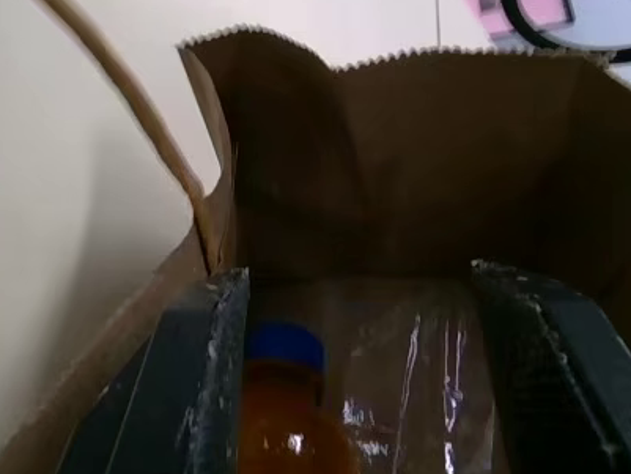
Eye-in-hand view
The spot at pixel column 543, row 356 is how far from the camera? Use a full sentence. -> From the viewpoint of this photo, the spot at pixel column 543, row 356 is 73 mm away.
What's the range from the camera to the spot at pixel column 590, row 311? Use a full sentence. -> The scene depth at the spot at pixel column 590, row 311 is 76 mm.
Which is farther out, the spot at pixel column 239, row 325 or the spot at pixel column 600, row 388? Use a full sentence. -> Of the spot at pixel column 239, row 325 and the spot at pixel column 600, row 388, the one with the larger depth is the spot at pixel column 239, row 325.
